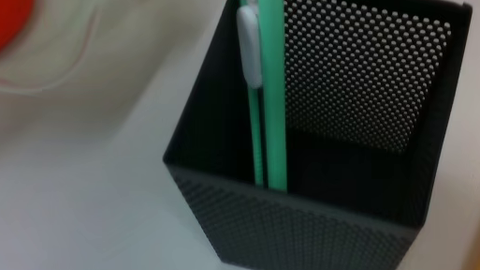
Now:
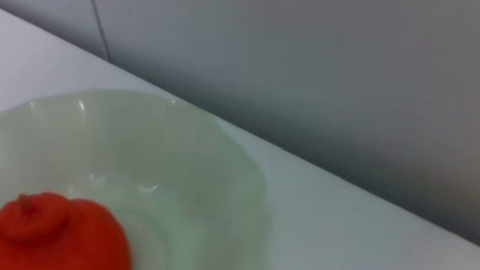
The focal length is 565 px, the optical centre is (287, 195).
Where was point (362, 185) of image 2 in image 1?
out of view
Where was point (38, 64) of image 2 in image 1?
out of view
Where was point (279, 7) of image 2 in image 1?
out of view
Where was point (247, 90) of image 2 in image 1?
out of view
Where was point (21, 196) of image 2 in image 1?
out of view
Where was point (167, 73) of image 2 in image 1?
out of view
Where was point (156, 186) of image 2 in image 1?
out of view
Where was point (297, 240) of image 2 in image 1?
out of view
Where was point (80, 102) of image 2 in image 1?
out of view
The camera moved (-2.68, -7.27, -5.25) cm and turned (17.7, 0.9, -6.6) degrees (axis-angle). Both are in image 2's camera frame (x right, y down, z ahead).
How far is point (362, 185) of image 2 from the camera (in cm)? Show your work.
In image 1: out of view, so can't triangulate
Estimated depth ≈ 46.3 cm
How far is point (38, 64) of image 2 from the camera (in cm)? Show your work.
In image 1: out of view, so can't triangulate
Estimated depth ≈ 49.3 cm
